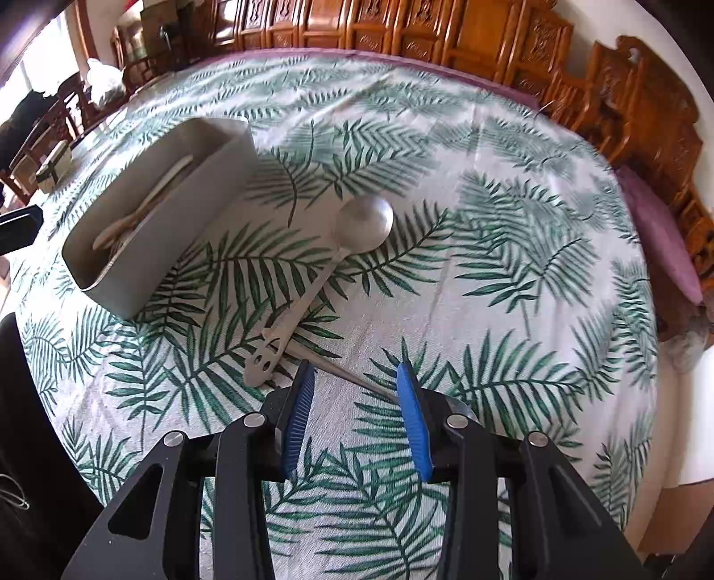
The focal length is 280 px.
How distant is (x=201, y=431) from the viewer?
0.141 metres

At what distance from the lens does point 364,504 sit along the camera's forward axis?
0.417 feet

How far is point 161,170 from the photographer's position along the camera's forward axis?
0.228m

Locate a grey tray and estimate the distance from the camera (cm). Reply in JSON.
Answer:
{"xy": [179, 196], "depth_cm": 16.6}

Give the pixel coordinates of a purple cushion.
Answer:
(661, 241)

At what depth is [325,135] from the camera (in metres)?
0.274

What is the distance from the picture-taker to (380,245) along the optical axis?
8.08 inches

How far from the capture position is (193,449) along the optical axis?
0.215 feet

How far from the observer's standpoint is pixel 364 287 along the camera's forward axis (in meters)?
0.189

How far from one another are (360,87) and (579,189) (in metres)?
0.375

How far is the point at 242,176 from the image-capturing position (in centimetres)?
22.5

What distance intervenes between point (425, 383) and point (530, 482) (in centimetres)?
11.0

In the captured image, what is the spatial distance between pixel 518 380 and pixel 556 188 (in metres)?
0.264

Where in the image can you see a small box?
(54, 165)

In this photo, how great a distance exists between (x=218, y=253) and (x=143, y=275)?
0.066m

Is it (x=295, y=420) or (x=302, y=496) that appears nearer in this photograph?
(x=295, y=420)

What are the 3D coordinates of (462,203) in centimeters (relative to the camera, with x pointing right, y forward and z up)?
(10.0, 23.0, 9.0)

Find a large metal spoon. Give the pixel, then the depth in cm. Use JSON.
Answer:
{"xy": [364, 221], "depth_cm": 20.8}

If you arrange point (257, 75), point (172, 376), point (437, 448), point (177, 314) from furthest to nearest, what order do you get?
point (257, 75), point (177, 314), point (172, 376), point (437, 448)

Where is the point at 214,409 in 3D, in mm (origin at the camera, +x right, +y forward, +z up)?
(-89, 149, -69)

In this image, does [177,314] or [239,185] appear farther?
[239,185]
